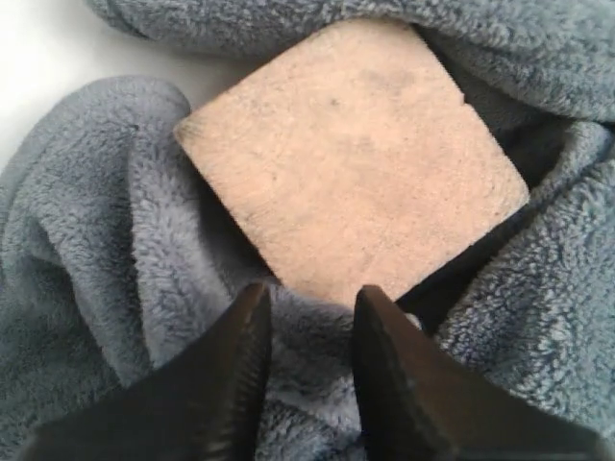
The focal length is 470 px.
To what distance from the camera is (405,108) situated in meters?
0.141

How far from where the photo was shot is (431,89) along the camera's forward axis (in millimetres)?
141

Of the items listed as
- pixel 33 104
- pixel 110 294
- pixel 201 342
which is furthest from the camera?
pixel 33 104

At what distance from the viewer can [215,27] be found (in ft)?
0.534

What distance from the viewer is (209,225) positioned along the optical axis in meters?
0.153

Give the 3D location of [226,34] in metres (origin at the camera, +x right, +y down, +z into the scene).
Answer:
(-0.027, -0.061, 0.163)

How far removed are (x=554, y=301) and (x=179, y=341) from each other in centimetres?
10.6

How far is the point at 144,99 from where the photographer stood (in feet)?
0.541

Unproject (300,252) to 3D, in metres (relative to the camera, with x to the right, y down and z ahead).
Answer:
(-0.002, 0.012, 0.137)

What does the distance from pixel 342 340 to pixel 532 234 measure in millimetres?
65

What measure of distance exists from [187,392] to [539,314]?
10.5 centimetres

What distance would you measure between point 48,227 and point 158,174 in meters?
0.043

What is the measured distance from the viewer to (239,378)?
0.077m

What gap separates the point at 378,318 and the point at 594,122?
0.332 ft

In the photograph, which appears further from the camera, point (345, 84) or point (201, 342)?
point (345, 84)

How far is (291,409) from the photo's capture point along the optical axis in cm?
12.6

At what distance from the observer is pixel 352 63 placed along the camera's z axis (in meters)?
0.140

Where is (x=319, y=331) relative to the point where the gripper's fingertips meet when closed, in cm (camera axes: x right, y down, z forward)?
(0.2, 0.0, 1.2)

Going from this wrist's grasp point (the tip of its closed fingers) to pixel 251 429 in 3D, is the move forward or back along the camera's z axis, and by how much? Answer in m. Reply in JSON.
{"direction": "back", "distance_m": 0.028}

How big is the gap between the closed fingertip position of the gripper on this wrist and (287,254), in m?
0.028

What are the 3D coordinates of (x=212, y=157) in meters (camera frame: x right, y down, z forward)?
(-0.027, -0.016, 0.137)

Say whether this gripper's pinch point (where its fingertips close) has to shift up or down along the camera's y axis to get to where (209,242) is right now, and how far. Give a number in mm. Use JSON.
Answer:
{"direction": "up", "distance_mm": 24}

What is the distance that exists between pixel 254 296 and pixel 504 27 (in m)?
0.096

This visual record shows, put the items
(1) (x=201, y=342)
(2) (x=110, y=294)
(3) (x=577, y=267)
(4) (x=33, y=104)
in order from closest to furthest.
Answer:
(1) (x=201, y=342) → (3) (x=577, y=267) → (2) (x=110, y=294) → (4) (x=33, y=104)

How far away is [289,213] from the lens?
137 millimetres

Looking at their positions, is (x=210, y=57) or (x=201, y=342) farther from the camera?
(x=210, y=57)
